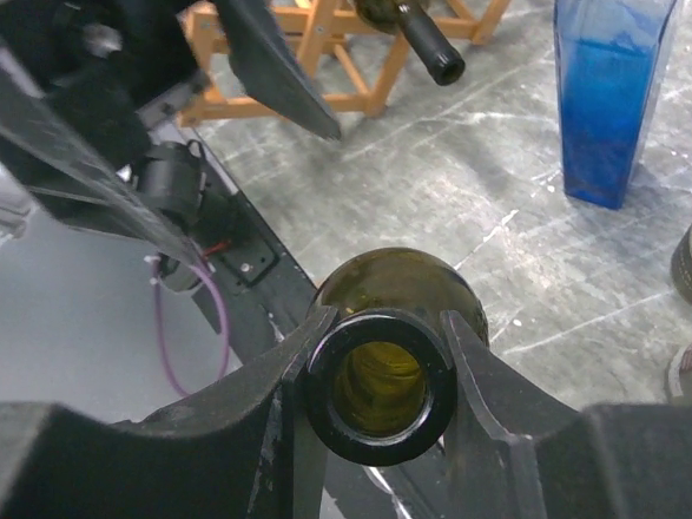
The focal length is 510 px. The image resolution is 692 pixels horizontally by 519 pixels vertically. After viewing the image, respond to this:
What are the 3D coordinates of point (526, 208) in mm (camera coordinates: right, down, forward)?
(187, -53, 511)

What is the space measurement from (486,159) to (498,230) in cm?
8.3

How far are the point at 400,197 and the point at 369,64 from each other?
188 mm

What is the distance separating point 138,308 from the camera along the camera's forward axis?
2.235 ft

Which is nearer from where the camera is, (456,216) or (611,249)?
(611,249)

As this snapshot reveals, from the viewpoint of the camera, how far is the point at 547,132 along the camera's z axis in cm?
52.2

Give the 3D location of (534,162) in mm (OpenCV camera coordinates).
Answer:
(200, -103, 519)

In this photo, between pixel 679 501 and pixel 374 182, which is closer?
pixel 679 501

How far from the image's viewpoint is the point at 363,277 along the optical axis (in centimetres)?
19.1

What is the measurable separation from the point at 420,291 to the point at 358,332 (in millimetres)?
77

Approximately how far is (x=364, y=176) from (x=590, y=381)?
328mm

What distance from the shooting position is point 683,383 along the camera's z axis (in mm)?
337

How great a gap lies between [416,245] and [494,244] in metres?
0.08

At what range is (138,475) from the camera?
1.29 inches

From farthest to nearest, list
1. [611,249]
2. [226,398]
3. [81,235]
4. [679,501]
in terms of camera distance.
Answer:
[81,235] > [611,249] > [226,398] > [679,501]

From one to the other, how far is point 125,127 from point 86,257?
548 mm

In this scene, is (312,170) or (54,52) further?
(312,170)

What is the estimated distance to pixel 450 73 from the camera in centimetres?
41.8

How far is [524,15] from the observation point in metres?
0.57

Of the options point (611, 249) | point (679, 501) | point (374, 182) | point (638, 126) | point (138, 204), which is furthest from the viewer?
point (374, 182)

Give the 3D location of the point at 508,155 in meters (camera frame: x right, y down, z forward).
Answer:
(0.176, -0.113, 0.534)

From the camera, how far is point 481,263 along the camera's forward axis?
51.5 centimetres

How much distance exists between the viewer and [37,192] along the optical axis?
0.23m
